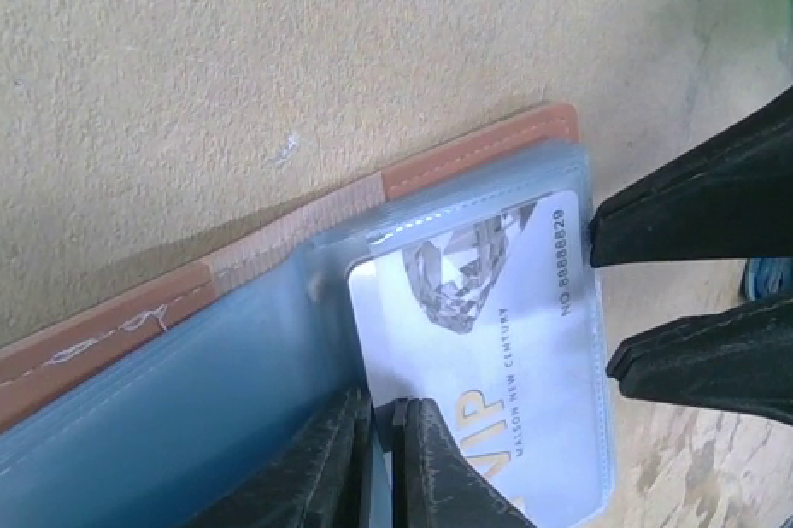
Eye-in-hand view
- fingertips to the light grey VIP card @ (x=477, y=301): 2.9 centimeters
